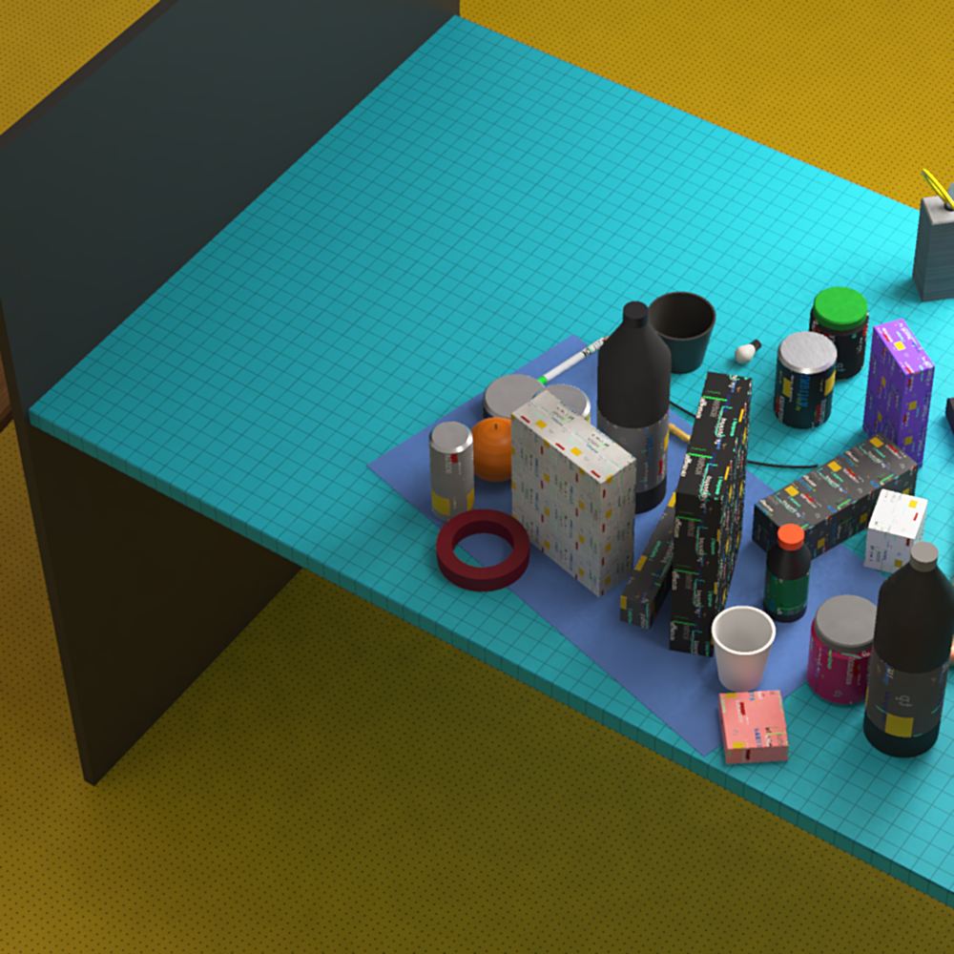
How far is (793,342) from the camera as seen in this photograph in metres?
3.76

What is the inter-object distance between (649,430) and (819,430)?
30.2 cm

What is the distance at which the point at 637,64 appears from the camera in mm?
5540

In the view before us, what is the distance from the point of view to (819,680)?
3.50 meters

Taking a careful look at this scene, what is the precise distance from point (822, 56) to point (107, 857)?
2131 millimetres

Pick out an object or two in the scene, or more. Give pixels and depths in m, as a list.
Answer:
- bottle (787, 576): 3.534 m

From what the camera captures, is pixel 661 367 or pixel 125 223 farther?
pixel 125 223

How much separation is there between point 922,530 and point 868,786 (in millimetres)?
380

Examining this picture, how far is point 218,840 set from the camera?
4.38 m

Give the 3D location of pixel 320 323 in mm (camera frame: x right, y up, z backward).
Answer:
(-207, 202, -3960)

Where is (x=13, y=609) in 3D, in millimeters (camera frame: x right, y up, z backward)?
(-722, -206, -4683)

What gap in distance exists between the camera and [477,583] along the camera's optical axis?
3628mm

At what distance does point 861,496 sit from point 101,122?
3.431 feet

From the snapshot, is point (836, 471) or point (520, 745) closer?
point (836, 471)

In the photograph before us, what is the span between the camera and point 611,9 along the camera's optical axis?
5.65 m

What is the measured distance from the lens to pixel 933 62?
552.6 centimetres

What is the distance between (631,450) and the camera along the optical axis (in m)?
3.63

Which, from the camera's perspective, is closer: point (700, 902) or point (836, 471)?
point (836, 471)
